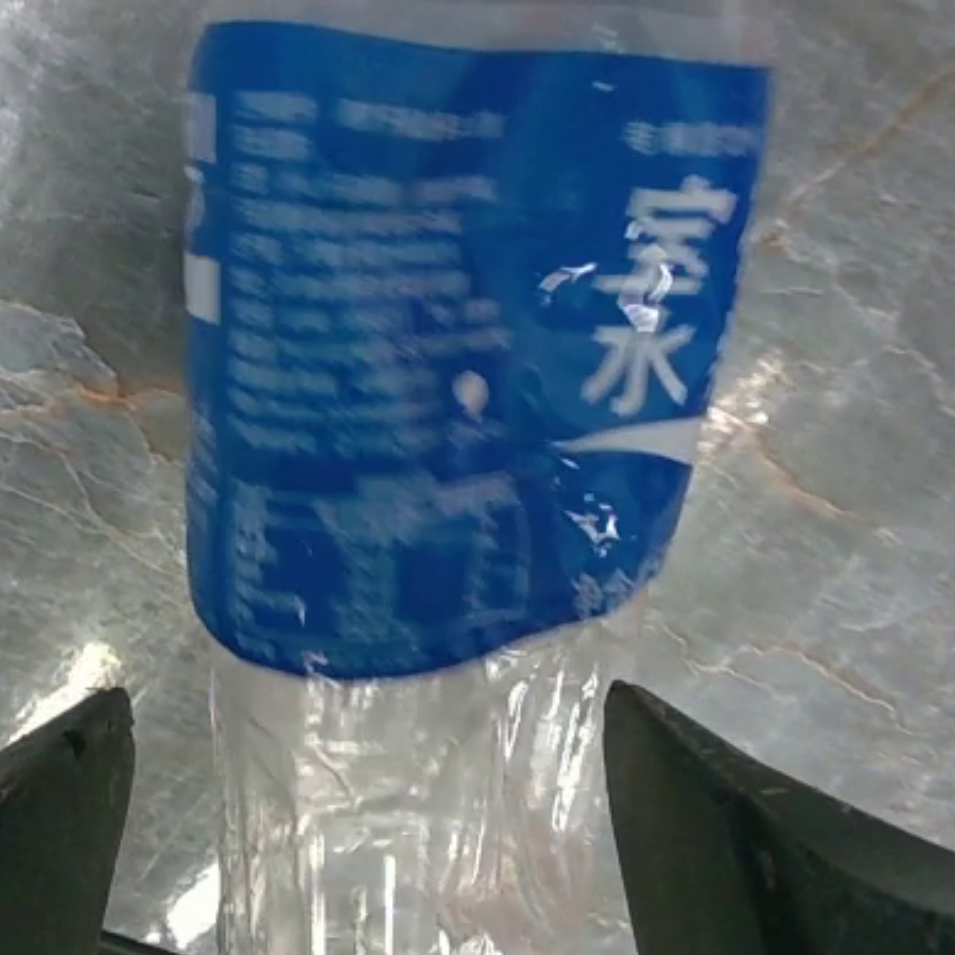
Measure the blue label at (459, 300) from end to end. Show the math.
Real size ≈ 5.9 cm
Edge pixels: (426, 671), (482, 53)
Size in pixels = √((482 - 426)² + (671 - 53)²) = 621 px
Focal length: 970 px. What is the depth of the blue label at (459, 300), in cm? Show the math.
Distance = focal length × real size / size in pixels = 970 × 5.9 / 621 = 9.2 cm
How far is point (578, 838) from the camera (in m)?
0.225
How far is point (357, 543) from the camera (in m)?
0.094
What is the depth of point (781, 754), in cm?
22.4
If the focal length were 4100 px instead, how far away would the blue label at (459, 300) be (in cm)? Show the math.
Distance = focal length × real size / size in pixels = 4100 × 5.9 / 621 = 39.0 cm
